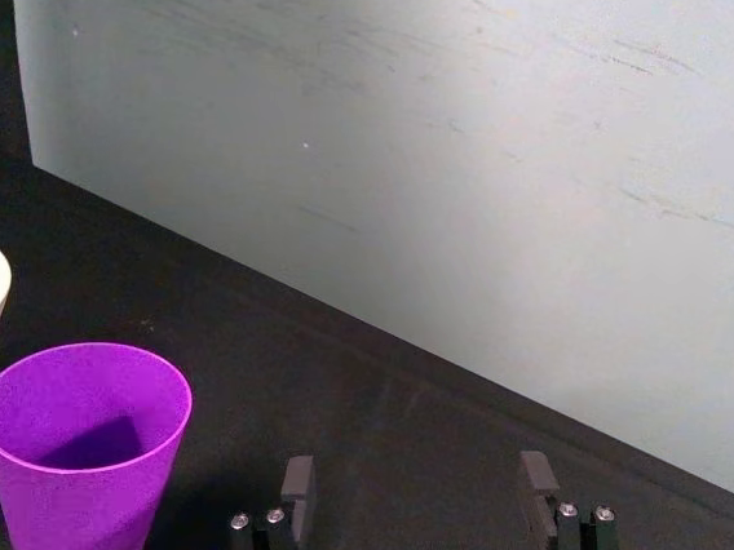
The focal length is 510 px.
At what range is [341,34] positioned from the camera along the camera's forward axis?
0.648 meters

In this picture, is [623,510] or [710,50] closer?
[623,510]

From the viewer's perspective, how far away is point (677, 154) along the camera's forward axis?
0.564m

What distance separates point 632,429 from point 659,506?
0.410 metres

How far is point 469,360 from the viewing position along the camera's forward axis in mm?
745

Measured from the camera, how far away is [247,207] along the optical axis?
0.781m

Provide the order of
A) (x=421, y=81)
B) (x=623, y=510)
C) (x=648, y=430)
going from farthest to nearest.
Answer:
(x=648, y=430) > (x=421, y=81) > (x=623, y=510)

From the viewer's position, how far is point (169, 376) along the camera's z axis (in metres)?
0.197

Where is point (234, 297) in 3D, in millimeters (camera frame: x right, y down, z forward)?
(-103, 18, 400)

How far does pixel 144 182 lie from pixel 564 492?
766 mm

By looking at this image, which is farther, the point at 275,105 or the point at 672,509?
the point at 275,105

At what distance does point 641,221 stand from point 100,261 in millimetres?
576

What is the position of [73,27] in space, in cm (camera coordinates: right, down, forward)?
(-44.4, -37.5, 78.2)

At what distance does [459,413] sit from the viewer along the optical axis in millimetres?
356

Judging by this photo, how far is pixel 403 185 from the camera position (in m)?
0.686

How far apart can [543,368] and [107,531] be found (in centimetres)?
63.8

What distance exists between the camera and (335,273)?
76.9cm

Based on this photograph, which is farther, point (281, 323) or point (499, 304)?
point (499, 304)

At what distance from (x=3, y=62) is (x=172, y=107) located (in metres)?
0.225

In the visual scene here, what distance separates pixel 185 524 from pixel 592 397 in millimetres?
616

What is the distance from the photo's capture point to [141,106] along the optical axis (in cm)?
78.6

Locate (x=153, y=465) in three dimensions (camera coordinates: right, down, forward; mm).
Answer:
(-69, 61, 163)

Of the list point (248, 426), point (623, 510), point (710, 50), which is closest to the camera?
point (248, 426)
